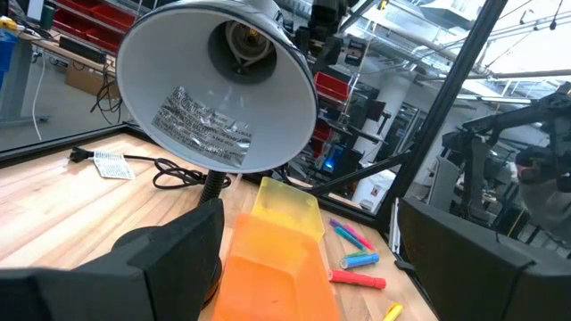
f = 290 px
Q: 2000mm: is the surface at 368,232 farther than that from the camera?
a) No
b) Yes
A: a)
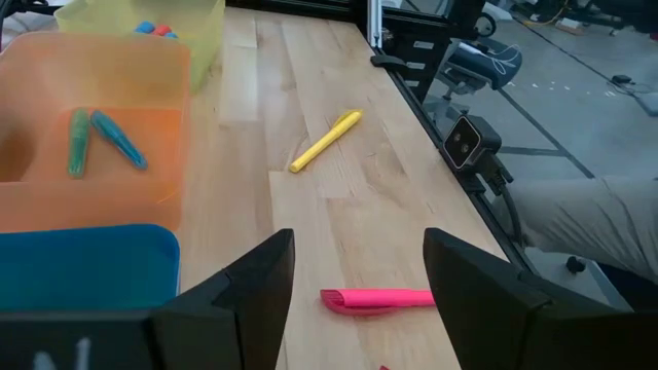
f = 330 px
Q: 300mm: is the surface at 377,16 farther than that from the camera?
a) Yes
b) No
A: a)
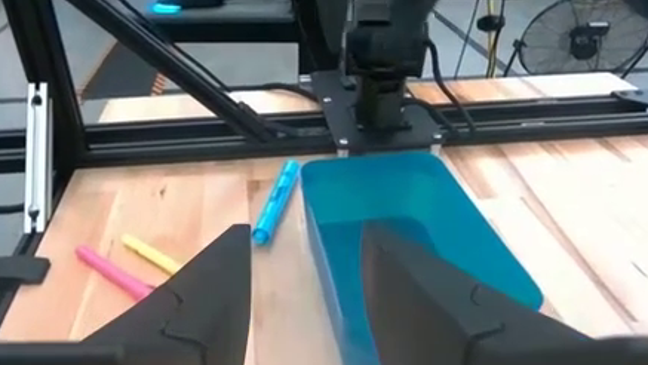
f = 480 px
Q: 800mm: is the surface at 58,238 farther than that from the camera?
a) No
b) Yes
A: a)
